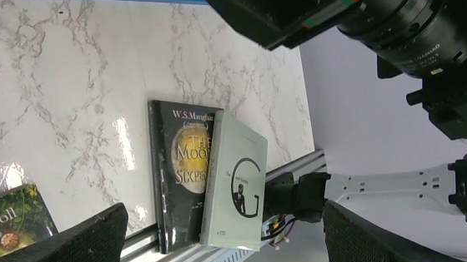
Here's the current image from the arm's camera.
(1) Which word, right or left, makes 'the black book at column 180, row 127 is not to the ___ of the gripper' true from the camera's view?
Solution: right
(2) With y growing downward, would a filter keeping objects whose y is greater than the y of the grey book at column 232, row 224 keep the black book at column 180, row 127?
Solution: no
